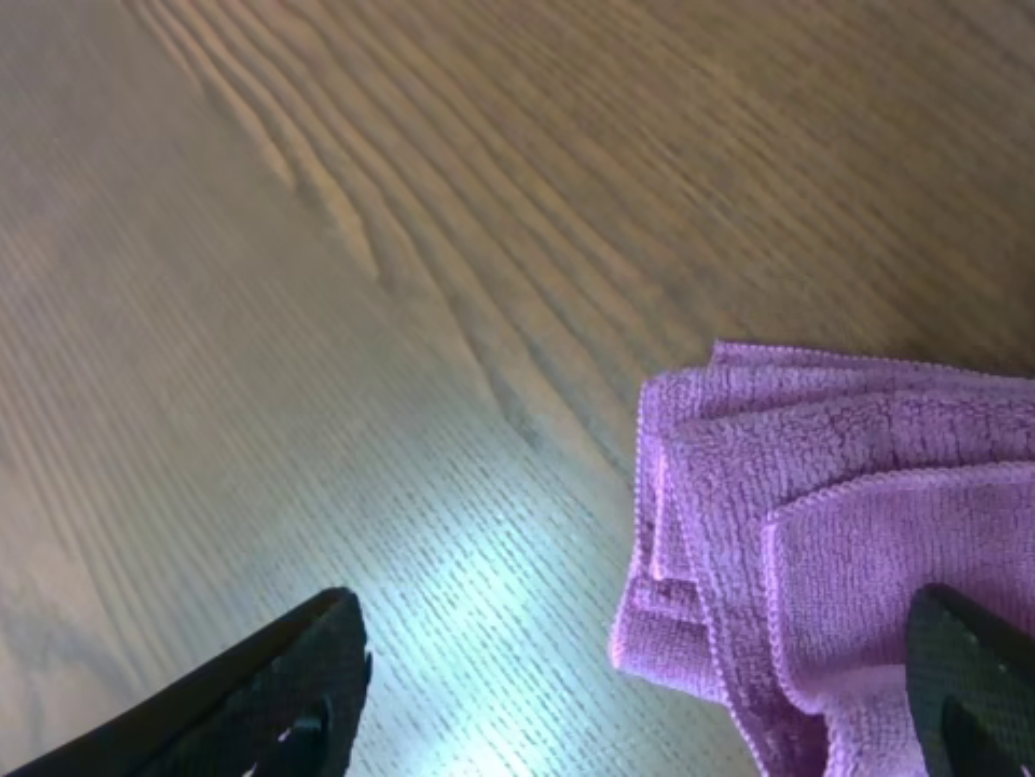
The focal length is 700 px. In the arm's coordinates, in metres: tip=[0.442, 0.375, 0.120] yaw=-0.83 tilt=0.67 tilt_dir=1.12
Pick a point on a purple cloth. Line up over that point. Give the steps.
Purple cloth: at (764, 432)
Where the gripper would land: (719, 585)
Gap right in the picture ≈ 0.012 m
Gap up in the picture ≈ 0.037 m
Picture right, in the arm's axes = (cos(yaw), sin(yaw)) = (cos(-0.83), sin(-0.83)) = (0.675, -0.738)
Picture up, in the arm's axes = (-sin(yaw), cos(yaw)) = (0.738, 0.675)
Move = gap right * picture right + gap up * picture up = 0.012 * (0.675, -0.738) + 0.037 * (0.738, 0.675) = (0.035, 0.016) m
Goal = tip + move = (0.442, 0.375) + (0.035, 0.016) = (0.477, 0.391) m
Length of the move = sqrt(0.035^2 + 0.016^2) = 0.038 m
Lined up already (within 0.02 m)? 0.038 >= 0.02, so no
